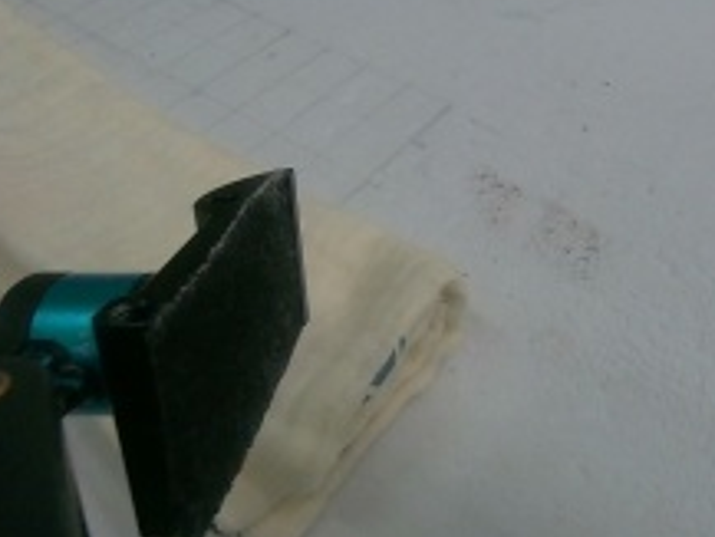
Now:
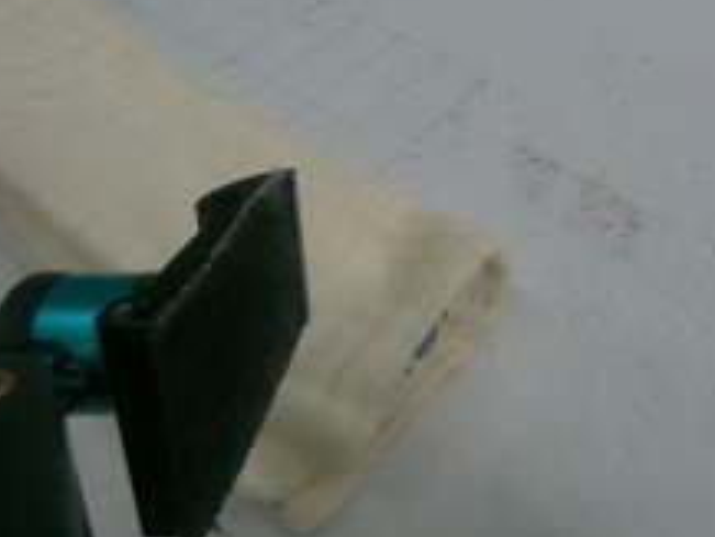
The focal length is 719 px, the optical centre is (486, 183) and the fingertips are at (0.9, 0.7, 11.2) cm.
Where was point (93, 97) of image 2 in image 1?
[59, 132]
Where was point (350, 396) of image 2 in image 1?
[310, 425]
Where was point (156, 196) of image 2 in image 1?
[121, 229]
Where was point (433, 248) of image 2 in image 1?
[393, 276]
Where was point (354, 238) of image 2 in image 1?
[316, 268]
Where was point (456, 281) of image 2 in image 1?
[415, 308]
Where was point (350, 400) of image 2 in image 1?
[310, 428]
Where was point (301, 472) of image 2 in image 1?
[262, 502]
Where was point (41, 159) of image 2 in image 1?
[5, 196]
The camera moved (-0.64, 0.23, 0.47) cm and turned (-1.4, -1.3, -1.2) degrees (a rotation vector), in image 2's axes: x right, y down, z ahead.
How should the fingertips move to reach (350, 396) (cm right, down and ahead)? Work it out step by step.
Match in image 1: (310, 425)
Lens distortion: small
With the camera's turn undone = (310, 425) rotated by (1.4, 1.3, 1.2) degrees = (324, 401)
Parallax in x = 324 − 350 = -26 px
Pixels from centre = 324 − 486 = -162 px
Depth = (focal length × move right − pixels from centre × move ahead) ÷ parallax = (719 × (-0.64) − (-162) × 0.47) ÷ (-26) = (-460.16 − (-76.14)) ÷ (-26) = -384.02 ÷ (-26) = 14.8 cm
Right of the camera = (x − centre x) × depth ÷ focal length = (350 − 486) × 14.8 ÷ 719 = -2.8 cm
Down from the camera = (y − centre y) × depth ÷ focal length = (396 − 183) × 14.8 ÷ 719 = 4.4 cm
From the fingertips = (right, down, depth) − fingertips = (-2.8, 4.4, 14.8) − (0.9, 0.7, 11.2) = (-3.7, 3.7, 3.6) cm
Between the fingers? no
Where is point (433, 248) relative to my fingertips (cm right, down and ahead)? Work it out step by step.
Match in image 1: (393, 276)
Lens distortion: small
With the camera's turn undone = (393, 276) rotated by (1.4, 1.3, 1.2) degrees = (408, 256)
Parallax in x = 408 − 433 = -25 px
Pixels from centre = 408 − 486 = -78 px
Depth = (focal length × move right − pixels from centre × move ahead) ÷ parallax = (719 × (-0.64) − (-78) × 0.47) ÷ (-25) = (-460.16 − (-36.66)) ÷ (-25) = -423.5 ÷ (-25) = 16.9 cm
Right of the camera = (x − centre x) × depth ÷ focal length = (433 − 486) × 16.9 ÷ 719 = -1.2 cm
Down from the camera = (y − centre y) × depth ÷ focal length = (248 − 183) × 16.9 ÷ 719 = 1.5 cm
From the fingertips = (right, down, depth) − fingertips = (-1.2, 1.5, 16.9) − (0.9, 0.7, 11.2) = (-2.1, 0.8, 5.7) cm
Between the fingers? no
